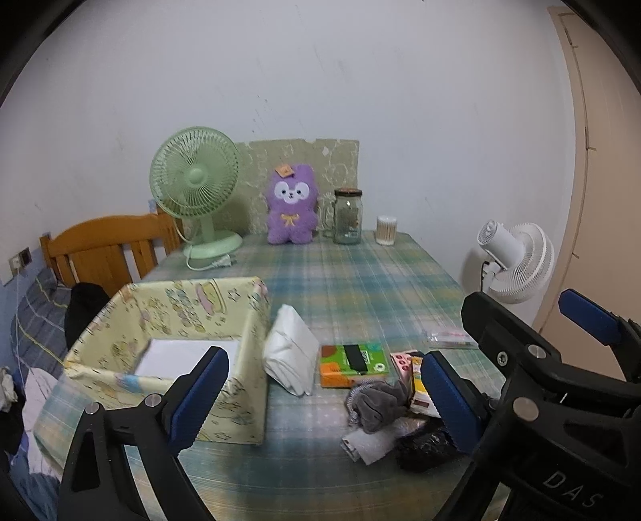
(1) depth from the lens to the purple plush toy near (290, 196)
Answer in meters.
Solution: 0.605 meters
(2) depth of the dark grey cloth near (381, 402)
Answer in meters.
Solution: 0.187 meters
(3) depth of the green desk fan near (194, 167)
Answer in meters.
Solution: 0.437 meters
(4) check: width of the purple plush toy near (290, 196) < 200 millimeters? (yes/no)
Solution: yes
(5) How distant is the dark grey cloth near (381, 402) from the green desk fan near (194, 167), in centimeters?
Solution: 53.6 centimeters
